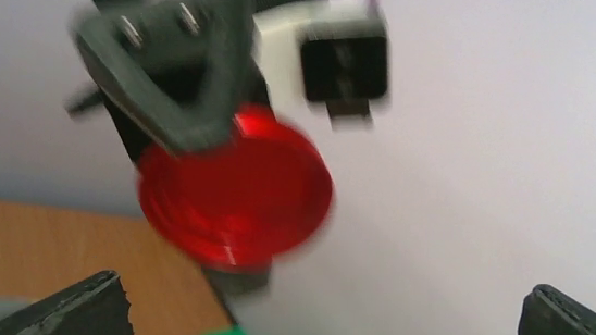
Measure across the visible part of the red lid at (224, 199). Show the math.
Physical span ≈ 6.3 cm
Edge pixels: (155, 228), (322, 159)
Span in pixels = √((322 - 155)² + (228 - 159)²) = 181 px
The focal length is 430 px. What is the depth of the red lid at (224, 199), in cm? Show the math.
Depth = focal length · physical span / span in pixels = 430 · 6.3 / 181 = 15.0 cm
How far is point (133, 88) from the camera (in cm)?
13.0
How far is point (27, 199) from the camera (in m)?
0.745
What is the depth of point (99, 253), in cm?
69.4
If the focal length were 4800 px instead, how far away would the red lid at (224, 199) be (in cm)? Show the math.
Depth = focal length · physical span / span in pixels = 4800 · 6.3 / 181 = 167.1 cm
